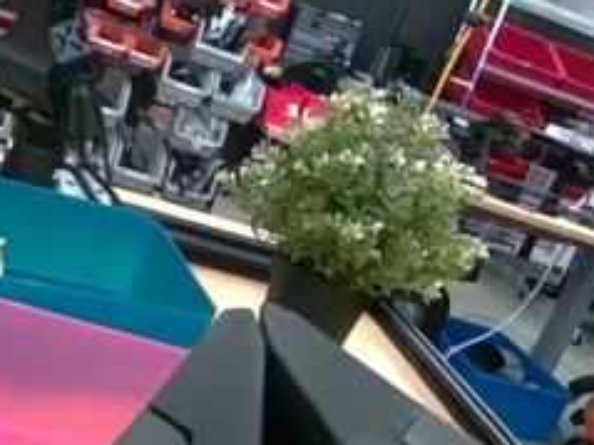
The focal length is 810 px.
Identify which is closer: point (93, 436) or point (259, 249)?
point (93, 436)

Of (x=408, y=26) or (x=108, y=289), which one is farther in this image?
(x=408, y=26)

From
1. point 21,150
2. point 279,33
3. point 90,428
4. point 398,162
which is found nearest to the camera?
point 90,428

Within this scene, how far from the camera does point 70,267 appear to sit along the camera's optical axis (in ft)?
1.964

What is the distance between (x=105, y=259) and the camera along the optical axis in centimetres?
60.8

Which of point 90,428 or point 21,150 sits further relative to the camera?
point 21,150

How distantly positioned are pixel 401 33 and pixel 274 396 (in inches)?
155.71

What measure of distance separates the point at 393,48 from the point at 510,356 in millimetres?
1614

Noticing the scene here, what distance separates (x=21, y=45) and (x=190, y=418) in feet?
2.109

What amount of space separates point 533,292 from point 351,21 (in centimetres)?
151.0

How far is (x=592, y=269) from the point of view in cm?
328.7

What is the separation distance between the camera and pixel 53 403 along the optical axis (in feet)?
1.357

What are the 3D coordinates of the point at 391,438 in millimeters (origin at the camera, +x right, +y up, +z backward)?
(8, -18, -70)

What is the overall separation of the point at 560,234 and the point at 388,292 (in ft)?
7.730

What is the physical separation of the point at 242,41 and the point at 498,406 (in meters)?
1.433

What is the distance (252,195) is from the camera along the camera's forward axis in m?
0.592

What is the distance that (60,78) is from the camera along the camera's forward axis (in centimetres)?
66.8

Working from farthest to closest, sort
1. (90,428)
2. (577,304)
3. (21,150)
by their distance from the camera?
(577,304) > (21,150) > (90,428)

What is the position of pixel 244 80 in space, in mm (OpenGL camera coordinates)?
(-154, 403, -2290)

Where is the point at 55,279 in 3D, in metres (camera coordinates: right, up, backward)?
(-0.183, -0.044, -0.594)

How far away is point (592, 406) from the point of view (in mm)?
2821

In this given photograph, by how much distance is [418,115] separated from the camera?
626 millimetres

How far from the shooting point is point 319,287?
610mm
